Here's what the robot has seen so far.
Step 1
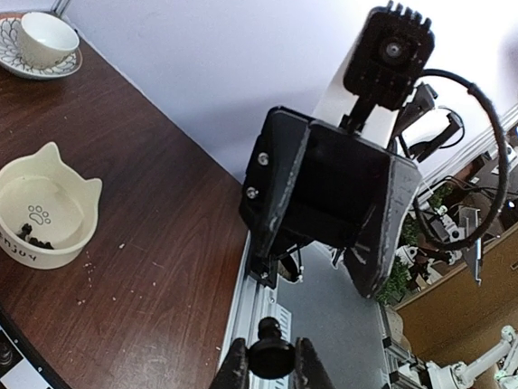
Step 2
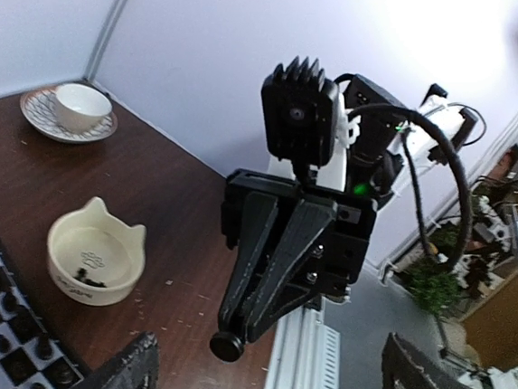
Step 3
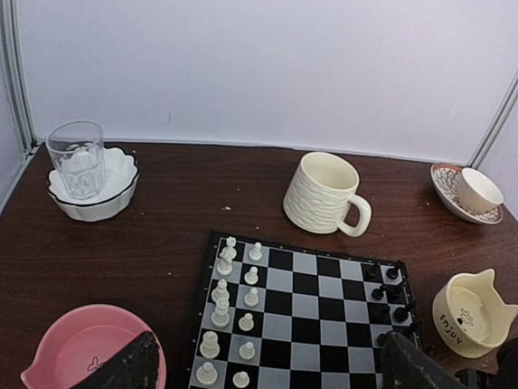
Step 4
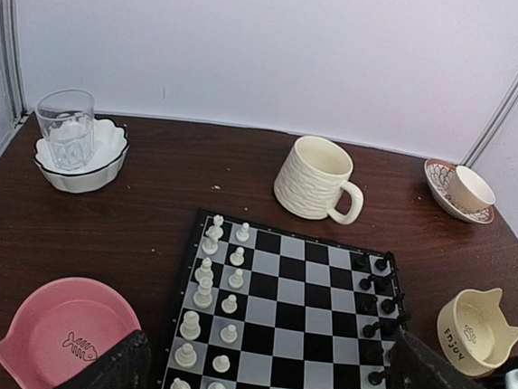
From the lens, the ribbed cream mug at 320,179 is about 39.0 centimetres away.
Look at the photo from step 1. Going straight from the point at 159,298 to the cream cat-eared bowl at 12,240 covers 19.4 centimetres.
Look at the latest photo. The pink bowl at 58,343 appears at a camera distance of 22.0 centimetres.
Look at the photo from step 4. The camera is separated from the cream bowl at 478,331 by 34.0 centimetres.
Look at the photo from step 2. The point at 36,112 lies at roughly 47.6 centimetres from the camera.
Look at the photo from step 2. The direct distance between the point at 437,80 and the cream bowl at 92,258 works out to 75.2 centimetres.
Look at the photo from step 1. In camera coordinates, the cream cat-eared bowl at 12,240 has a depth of 22.2 centimetres.
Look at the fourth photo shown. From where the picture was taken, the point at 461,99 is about 64.4 centimetres away.
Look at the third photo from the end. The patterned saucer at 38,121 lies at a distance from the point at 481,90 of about 95.6 centimetres.
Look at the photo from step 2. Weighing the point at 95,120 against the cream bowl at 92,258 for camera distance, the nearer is the cream bowl at 92,258.
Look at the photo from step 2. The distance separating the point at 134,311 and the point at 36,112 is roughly 43.7 centimetres.
